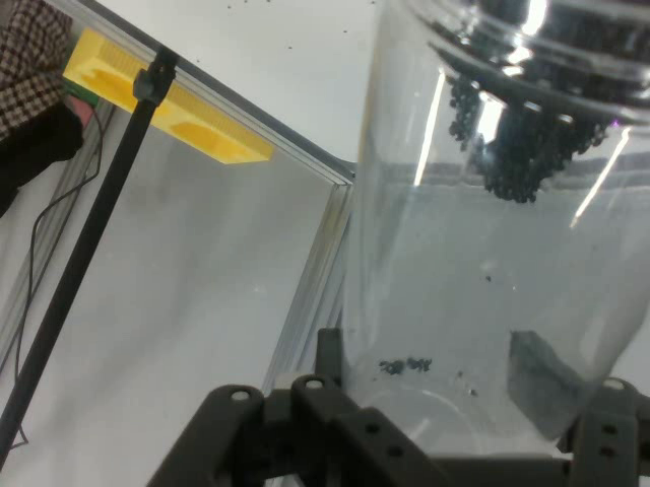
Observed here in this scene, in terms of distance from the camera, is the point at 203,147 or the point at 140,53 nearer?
the point at 140,53

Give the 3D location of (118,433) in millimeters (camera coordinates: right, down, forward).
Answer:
(-447, 413, 1341)

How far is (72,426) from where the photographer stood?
4.789ft

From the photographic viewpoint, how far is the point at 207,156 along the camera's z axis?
1544 mm

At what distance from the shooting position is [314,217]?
1.192m

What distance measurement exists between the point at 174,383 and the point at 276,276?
1.062 feet

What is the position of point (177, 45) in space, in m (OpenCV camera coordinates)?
(-0.155, -0.209, 0.649)

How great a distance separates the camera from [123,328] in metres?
1.484

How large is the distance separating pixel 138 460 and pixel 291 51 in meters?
0.991

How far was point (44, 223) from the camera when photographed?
1734mm

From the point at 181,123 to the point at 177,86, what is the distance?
97 mm

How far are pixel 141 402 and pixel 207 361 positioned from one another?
209 mm

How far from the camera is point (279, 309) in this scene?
1.160m

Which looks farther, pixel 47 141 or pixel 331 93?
pixel 47 141

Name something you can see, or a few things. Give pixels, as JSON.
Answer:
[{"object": "clear bottle", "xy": [497, 255]}]

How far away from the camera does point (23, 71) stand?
1266 mm

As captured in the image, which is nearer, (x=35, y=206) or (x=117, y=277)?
(x=117, y=277)

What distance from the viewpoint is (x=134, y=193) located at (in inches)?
67.66
